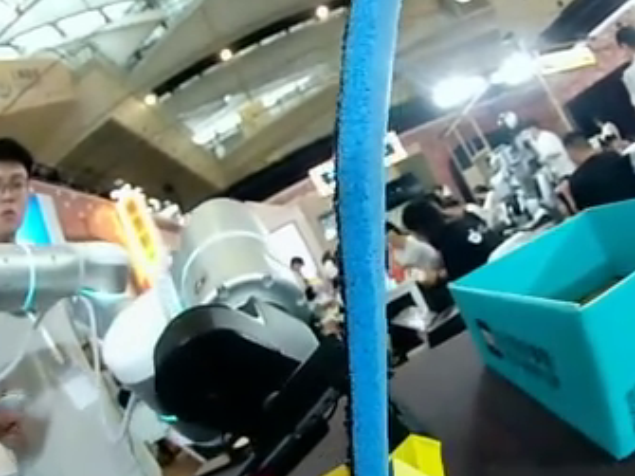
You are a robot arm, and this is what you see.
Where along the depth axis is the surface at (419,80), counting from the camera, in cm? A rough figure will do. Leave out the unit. 631
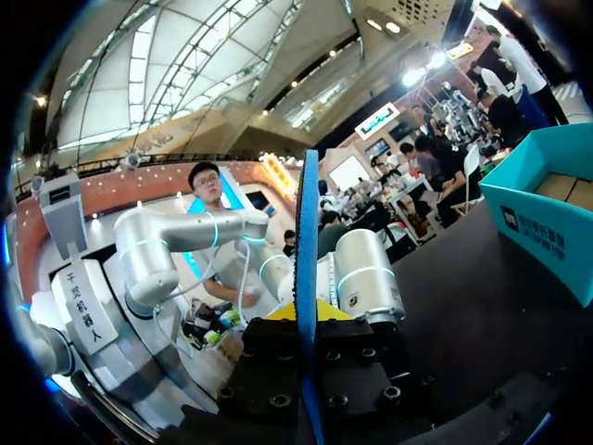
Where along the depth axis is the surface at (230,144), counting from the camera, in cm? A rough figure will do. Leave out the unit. 513
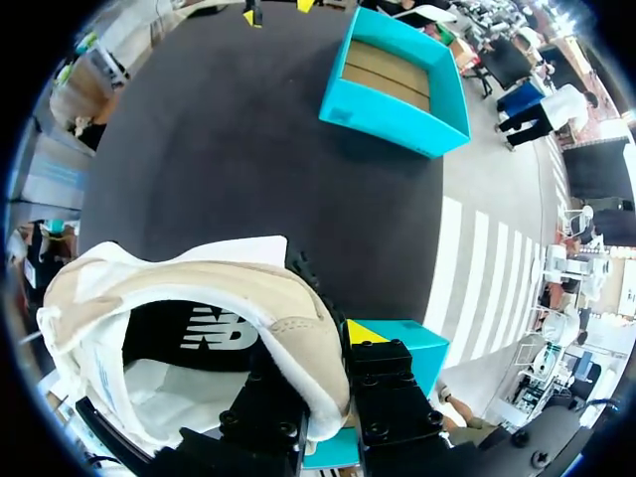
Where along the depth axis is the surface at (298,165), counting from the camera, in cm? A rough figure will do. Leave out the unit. 39
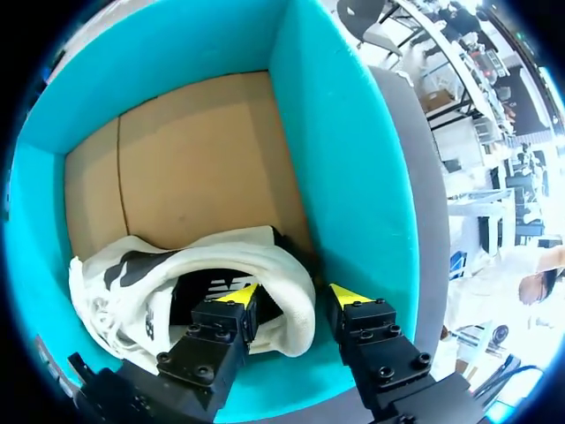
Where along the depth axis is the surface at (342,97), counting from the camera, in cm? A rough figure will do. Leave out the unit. 9
